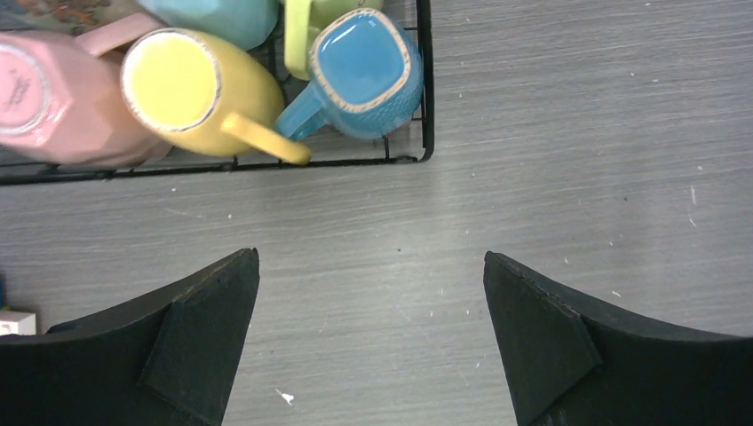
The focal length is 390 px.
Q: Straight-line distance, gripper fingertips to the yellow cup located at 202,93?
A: 5.6 inches
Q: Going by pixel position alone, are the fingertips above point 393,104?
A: No
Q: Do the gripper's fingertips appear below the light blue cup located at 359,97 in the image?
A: Yes
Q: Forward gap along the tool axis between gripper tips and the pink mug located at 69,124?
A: 3.7 inches
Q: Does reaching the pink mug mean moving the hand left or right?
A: Left
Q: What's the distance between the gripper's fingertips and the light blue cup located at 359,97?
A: 4.1 inches
